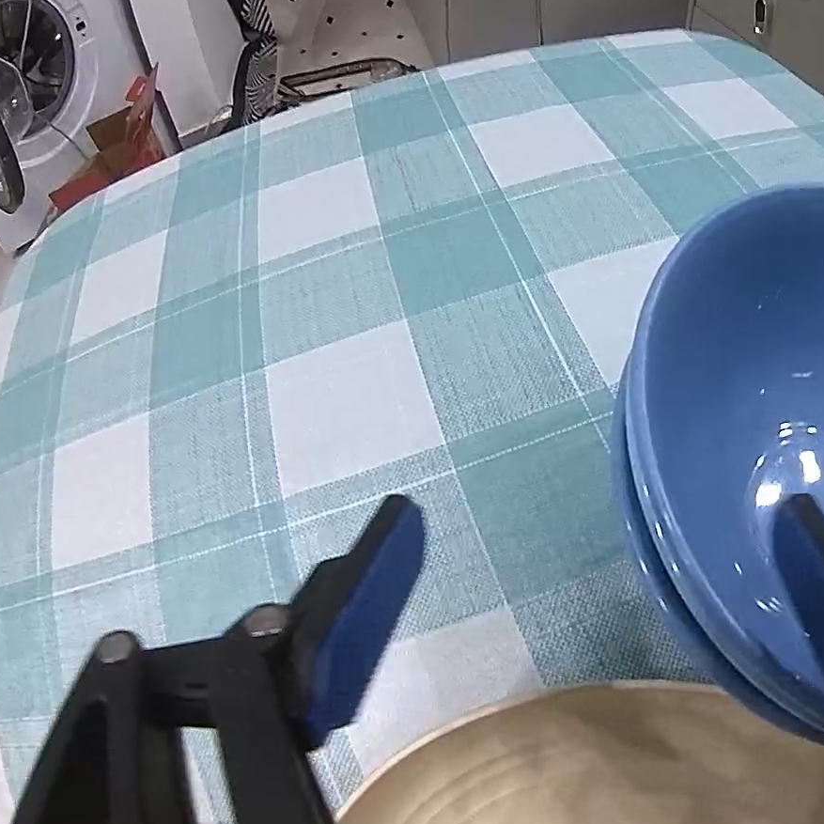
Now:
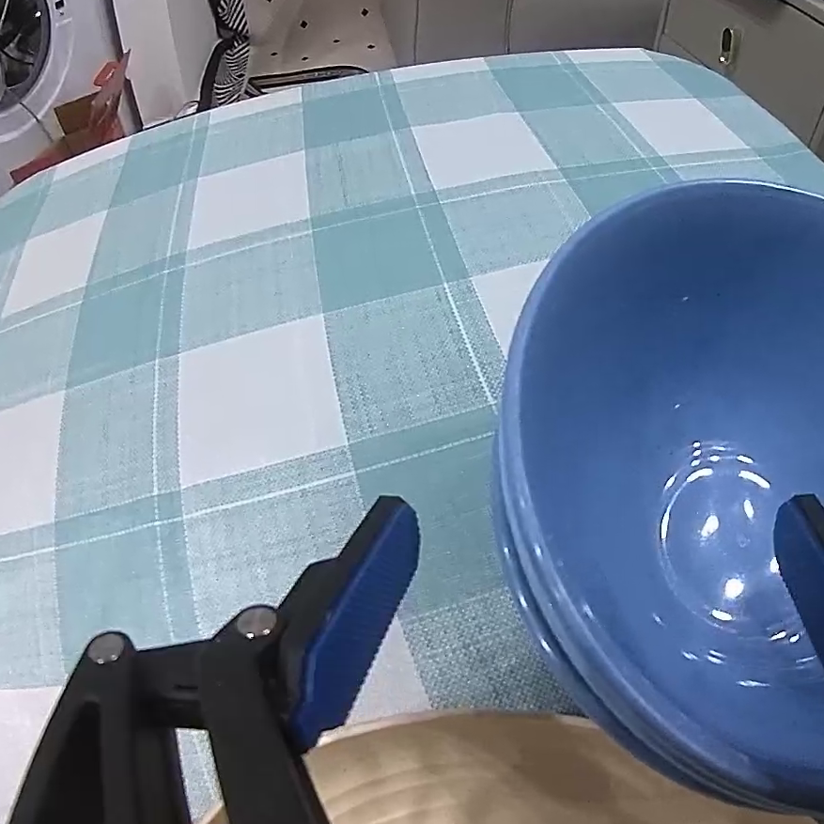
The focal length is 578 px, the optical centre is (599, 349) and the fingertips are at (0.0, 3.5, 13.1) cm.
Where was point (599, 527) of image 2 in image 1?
[703, 502]
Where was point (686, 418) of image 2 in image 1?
[768, 402]
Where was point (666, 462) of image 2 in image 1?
[753, 443]
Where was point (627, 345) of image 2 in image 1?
[716, 340]
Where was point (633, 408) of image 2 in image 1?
[730, 393]
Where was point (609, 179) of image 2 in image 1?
[666, 167]
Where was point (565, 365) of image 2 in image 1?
[668, 366]
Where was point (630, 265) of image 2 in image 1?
[725, 273]
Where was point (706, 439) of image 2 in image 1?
[793, 419]
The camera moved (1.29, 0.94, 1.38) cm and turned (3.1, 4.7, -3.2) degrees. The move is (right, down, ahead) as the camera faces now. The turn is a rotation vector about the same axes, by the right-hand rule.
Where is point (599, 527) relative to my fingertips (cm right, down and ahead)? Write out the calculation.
Match in image 1: (703, 502)
Lens distortion: too large to triangulate
Depth by eye: about 14.5 cm
Right of the camera = (x - centre x) * depth / focal length = (599 - 599) * 14.5 / 578 = 0.0 cm
Down from the camera = (y - centre y) * depth / focal length = (527 - 349) * 14.5 / 578 = 4.5 cm
Offset = (right, down, depth) - fingertips = (0.0, 4.5, 14.5) - (0.0, 3.5, 13.1) = (0.0, 1.0, 1.4) cm
If I closed now, would that point be between the fingertips? maybe
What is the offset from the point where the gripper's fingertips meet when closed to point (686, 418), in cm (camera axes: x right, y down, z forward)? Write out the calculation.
Match in image 1: (768, 402)
Lens distortion: too large to triangulate
Depth by eye: about 17.9 cm
Right of the camera = (x - centre x) * depth / focal length = (686 - 599) * 17.9 / 578 = 2.7 cm
Down from the camera = (y - centre y) * depth / focal length = (418 - 349) * 17.9 / 578 = 2.1 cm
Offset = (right, down, depth) - fingertips = (2.7, 2.1, 17.9) - (0.0, 3.5, 13.1) = (2.7, -1.4, 4.8) cm
If I closed now, would that point be between the fingertips? no
